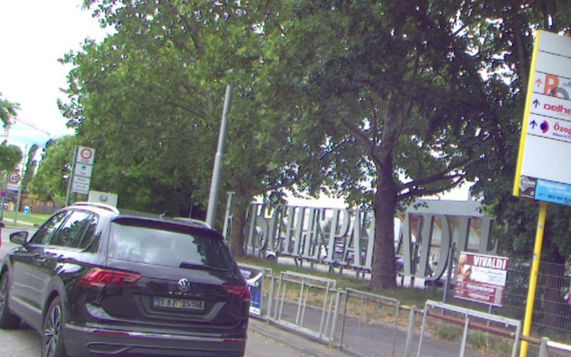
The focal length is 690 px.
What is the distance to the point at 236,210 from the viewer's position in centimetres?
3108

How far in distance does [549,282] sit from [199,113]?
25.0 m

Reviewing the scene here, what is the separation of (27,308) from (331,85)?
26.0 feet

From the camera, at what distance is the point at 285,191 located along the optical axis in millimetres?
30389

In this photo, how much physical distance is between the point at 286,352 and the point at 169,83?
1958cm

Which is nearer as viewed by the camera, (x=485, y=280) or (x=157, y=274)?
(x=157, y=274)

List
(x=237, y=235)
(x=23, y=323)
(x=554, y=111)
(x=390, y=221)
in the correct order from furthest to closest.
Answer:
(x=237, y=235) > (x=390, y=221) > (x=554, y=111) > (x=23, y=323)

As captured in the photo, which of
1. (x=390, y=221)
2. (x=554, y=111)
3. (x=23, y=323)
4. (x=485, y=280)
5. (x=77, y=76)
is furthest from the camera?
(x=77, y=76)

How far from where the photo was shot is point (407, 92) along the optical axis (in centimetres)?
1406

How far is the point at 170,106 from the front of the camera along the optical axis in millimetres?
29324

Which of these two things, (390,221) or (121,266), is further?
(390,221)

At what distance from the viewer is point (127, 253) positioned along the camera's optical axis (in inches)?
250

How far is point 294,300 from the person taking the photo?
17.2 meters

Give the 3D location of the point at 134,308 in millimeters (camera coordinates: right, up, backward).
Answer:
(-1297, -1094, -6105)

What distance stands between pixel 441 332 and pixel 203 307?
7.16m

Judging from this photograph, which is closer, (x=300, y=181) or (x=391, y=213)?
(x=391, y=213)

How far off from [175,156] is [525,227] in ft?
76.0

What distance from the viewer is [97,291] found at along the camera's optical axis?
19.7ft

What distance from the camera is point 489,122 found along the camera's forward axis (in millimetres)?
13557

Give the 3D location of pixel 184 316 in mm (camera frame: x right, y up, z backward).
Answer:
(-905, -1214, -6329)

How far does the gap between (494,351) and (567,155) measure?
344cm

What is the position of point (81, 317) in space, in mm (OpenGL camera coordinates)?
(-1736, -1164, -6099)

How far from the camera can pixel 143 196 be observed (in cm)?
3994
